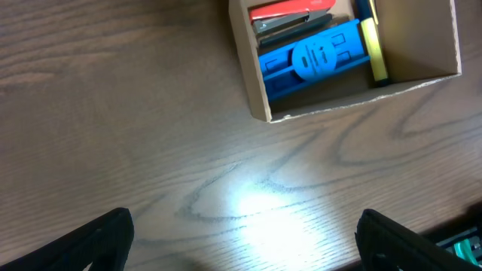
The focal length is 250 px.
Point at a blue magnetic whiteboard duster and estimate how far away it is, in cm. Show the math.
Position in the image: (318, 56)
Edges: (305, 38), (321, 79)
Apparent span = sqrt((321 - 305)^2 + (79 - 38)^2) = 44 px
Real span ≈ 5.0 cm
Depth = focal length * real span / apparent span = 250 * 5.0 / 44 = 28.4 cm
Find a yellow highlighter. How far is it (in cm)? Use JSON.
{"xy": [367, 15], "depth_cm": 29.2}
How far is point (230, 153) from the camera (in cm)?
31.5
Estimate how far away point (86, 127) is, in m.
0.29
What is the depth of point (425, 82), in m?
0.22
